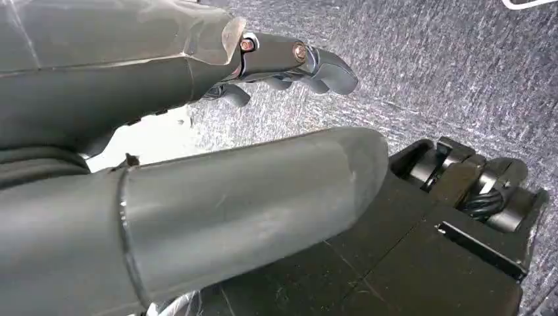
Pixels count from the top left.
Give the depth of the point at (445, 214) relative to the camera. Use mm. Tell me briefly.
The point at (445, 214) is at a depth of 143 millimetres.
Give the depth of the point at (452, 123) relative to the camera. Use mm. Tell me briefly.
The point at (452, 123) is at a depth of 551 millimetres.
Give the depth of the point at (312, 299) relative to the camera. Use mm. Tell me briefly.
The point at (312, 299) is at a depth of 106 millimetres.
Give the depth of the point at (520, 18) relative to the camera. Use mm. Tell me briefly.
The point at (520, 18) is at a depth of 494 millimetres.
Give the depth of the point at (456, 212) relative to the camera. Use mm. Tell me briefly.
The point at (456, 212) is at a depth of 145 millimetres.
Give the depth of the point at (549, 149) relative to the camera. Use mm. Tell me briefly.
The point at (549, 149) is at a depth of 459 millimetres.
